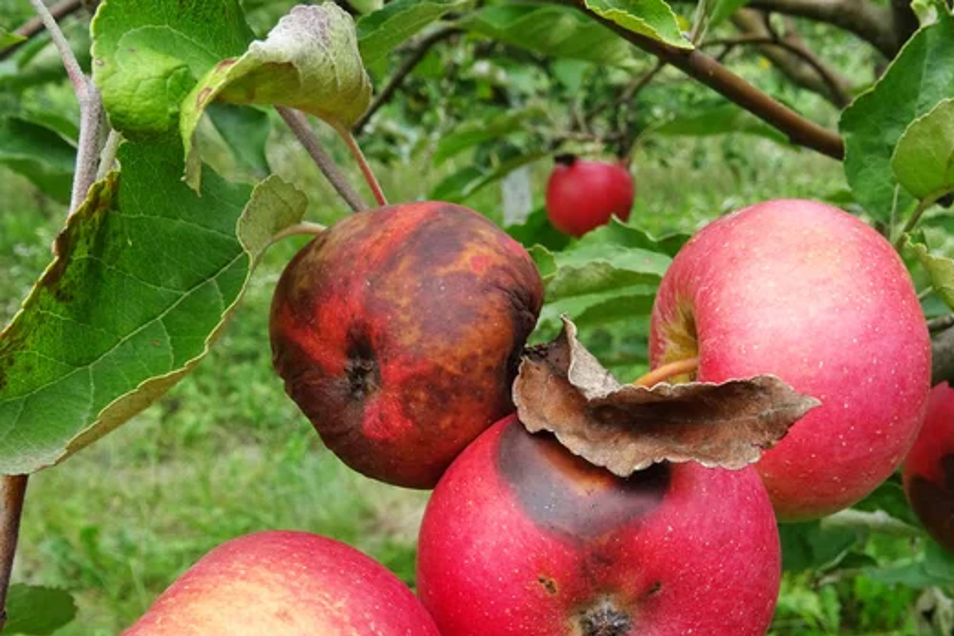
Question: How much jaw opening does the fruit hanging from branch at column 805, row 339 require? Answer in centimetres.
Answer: around 7 cm

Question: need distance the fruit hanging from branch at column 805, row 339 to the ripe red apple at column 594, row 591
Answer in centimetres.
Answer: around 7 cm

